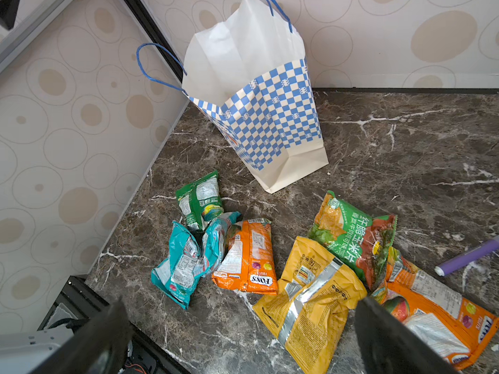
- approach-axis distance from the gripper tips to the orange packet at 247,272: 27.2cm
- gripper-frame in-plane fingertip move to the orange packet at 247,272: right: 0.7cm, down: 27.0cm
